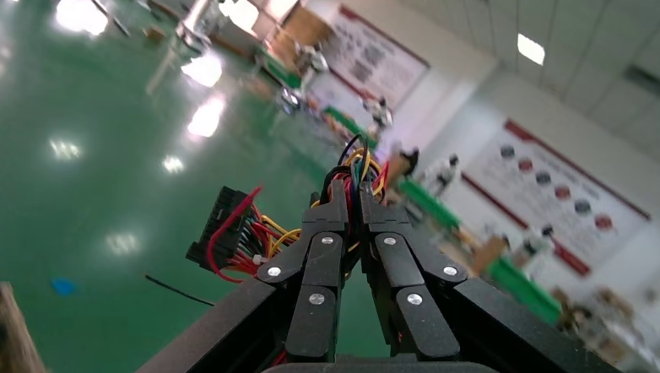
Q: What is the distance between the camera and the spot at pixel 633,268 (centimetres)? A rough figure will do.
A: 688
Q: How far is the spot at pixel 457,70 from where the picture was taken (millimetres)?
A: 8430
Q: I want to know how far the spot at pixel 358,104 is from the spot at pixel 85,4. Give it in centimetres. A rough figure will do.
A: 578
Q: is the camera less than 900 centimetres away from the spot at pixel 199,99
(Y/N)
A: Y.
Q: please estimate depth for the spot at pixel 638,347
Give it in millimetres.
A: 6102
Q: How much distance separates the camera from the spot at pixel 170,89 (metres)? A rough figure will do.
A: 4.30
